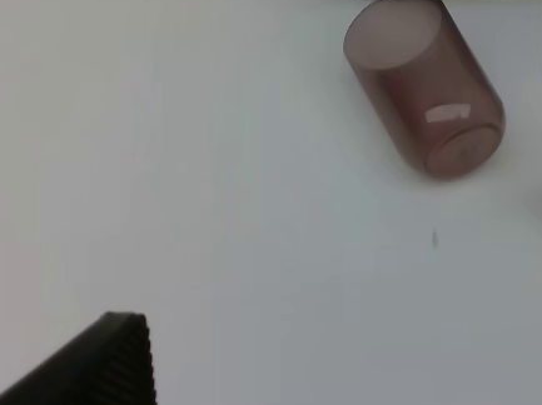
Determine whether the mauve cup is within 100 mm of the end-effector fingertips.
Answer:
no
